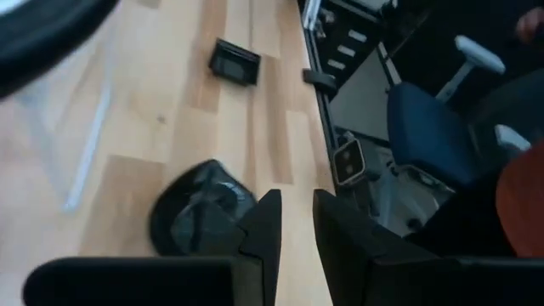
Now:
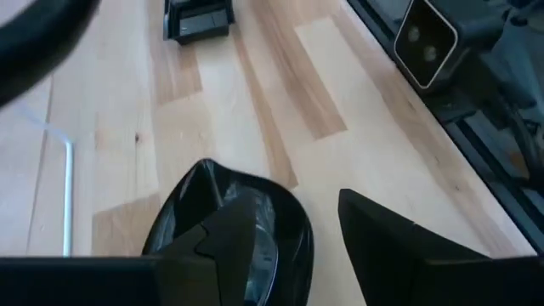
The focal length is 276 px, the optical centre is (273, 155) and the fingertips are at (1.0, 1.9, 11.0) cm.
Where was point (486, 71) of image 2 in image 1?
[368, 191]
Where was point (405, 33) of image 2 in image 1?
[342, 153]
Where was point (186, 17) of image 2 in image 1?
[224, 57]
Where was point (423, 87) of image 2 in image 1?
[339, 183]
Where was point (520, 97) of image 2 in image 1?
[375, 211]
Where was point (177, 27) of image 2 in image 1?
[214, 60]
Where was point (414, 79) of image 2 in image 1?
[336, 177]
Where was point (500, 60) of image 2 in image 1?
[376, 189]
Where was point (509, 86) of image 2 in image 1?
[373, 203]
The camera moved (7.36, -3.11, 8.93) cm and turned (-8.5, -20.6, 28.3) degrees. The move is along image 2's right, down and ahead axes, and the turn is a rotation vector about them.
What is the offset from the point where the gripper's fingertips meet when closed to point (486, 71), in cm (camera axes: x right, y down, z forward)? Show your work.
Match in image 1: (368, 191)
Lens distortion: small
With the camera's turn undone = (368, 191) rotated by (8.5, 20.6, -28.3) degrees = (494, 66)
Parallax in x = 494 - 486 = 8 px, too small to triangulate
Estimated depth: about 14.0 cm
Right of the camera: about 11.0 cm
Down from the camera: about -4.3 cm
From the fingertips = (right, down, depth) - fingertips = (11.0, -4.3, 14.0) - (1.0, 1.9, 11.0) = (10.0, -6.2, 3.0) cm
Between the fingers? no
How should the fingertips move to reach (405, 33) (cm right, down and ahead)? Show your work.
Match in image 1: (342, 153)
Lens distortion: small, but the parallax is too slight for a reliable depth
Estimated depth: about 17.2 cm
Right of the camera = (x - centre x) * depth / focal length = (405 - 273) * 17.2 / 276 = 8.2 cm
Down from the camera = (y - centre y) * depth / focal length = (33 - 155) * 17.2 / 276 = -7.6 cm
From the fingertips = (right, down, depth) - fingertips = (8.2, -7.6, 17.2) - (1.0, 1.9, 11.0) = (7.2, -9.5, 6.2) cm
Between the fingers? no
